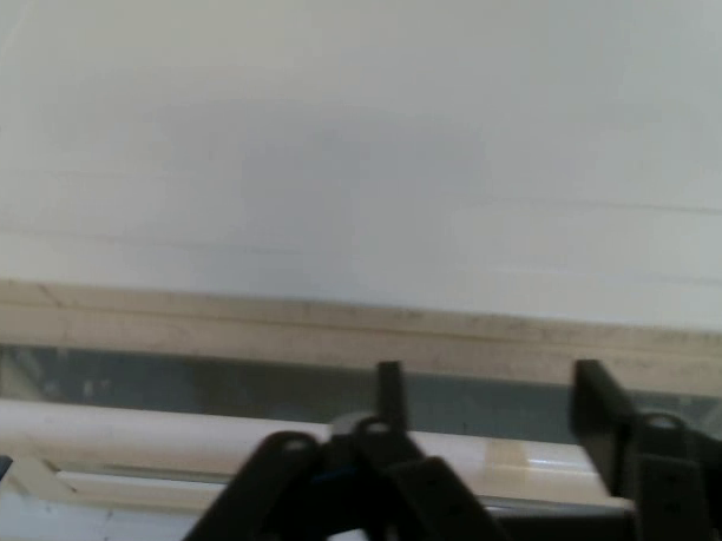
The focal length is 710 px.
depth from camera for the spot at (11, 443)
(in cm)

25.7cm.

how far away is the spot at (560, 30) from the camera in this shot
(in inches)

13.9in.

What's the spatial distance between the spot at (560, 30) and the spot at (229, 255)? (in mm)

201mm.

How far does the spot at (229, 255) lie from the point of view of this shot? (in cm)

27.9cm.

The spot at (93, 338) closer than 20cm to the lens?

Nope.

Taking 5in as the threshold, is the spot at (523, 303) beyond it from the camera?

Yep.

